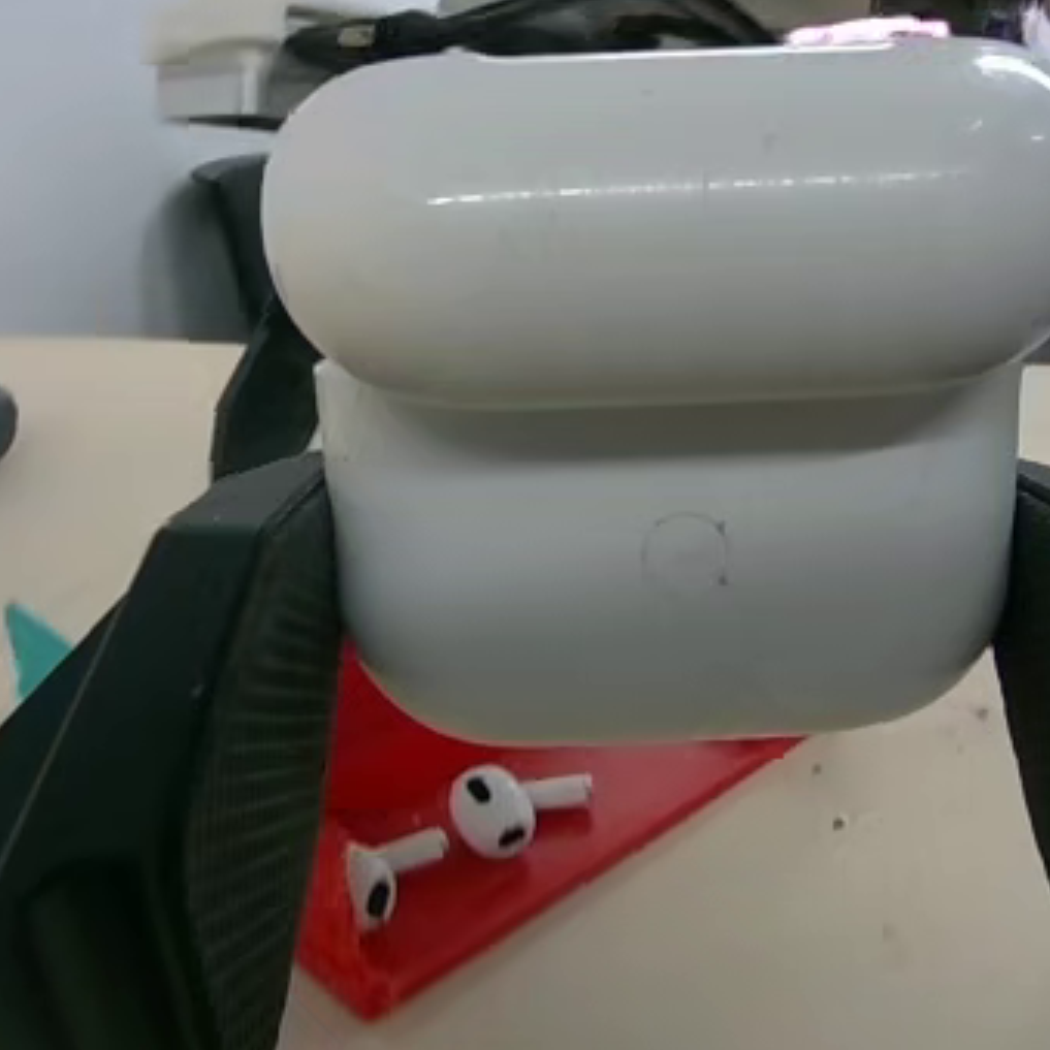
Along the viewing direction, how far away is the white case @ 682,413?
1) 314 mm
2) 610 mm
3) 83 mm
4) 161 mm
3
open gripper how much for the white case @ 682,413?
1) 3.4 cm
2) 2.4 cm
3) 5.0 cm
3
